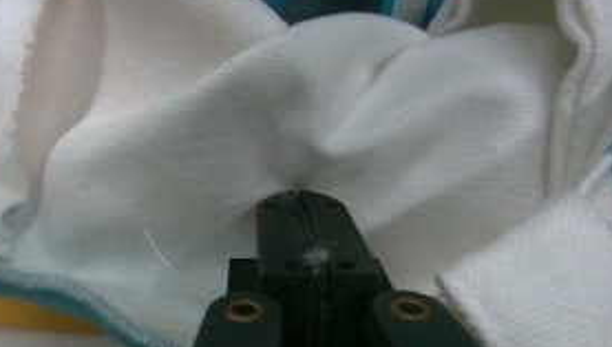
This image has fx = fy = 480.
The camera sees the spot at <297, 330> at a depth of 76 millimetres.
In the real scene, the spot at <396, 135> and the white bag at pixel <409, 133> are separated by 3 millimetres, point to point.
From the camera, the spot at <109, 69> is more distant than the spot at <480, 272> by 44 millimetres.
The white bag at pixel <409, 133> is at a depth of 105 millimetres.
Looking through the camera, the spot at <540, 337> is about 80 millimetres away.
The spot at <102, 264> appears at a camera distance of 102 millimetres.
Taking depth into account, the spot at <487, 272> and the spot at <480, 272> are 1 millimetre apart.
